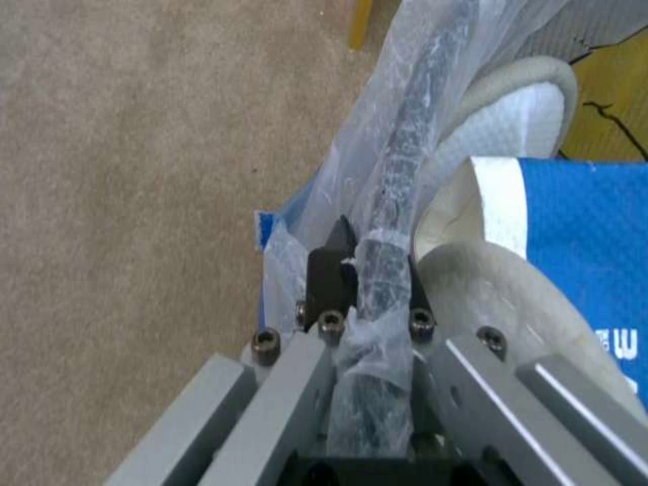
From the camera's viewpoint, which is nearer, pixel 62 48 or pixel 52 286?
pixel 52 286

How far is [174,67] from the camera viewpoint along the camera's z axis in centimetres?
50.3

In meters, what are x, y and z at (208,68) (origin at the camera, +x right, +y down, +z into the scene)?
(-0.179, -0.206, 0.514)

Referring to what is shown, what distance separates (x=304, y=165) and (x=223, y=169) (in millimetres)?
112

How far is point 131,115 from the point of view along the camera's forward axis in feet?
1.508

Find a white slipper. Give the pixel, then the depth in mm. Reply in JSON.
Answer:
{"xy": [514, 108], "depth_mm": 141}

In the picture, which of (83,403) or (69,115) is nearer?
(83,403)

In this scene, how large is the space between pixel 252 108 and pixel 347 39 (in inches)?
8.26

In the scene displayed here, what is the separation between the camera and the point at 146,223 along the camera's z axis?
0.408 meters

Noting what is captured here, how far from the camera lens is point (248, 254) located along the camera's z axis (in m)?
0.414

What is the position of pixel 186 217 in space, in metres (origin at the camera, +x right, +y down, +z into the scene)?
(-0.174, -0.026, 0.420)

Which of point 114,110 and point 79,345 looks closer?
point 79,345

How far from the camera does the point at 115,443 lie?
32.4 centimetres

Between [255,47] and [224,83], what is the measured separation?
3.17 inches

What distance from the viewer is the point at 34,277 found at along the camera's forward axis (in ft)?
1.196

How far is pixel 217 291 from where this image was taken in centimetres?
39.3

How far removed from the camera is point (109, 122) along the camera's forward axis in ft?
1.476

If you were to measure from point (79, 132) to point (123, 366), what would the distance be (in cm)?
25.3

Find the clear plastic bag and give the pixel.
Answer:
(377, 269)
